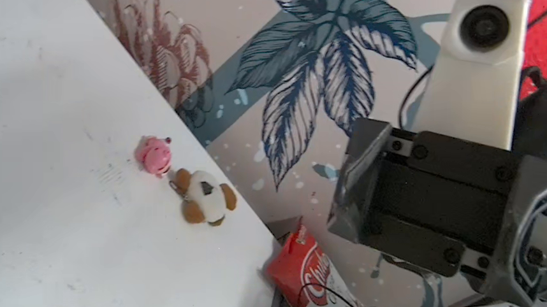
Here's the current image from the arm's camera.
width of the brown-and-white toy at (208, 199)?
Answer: That'd be about 8.8 cm.
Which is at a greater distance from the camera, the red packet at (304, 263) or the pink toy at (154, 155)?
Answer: My answer is the red packet.
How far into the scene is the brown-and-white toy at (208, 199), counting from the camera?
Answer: I'd estimate 59.4 cm.
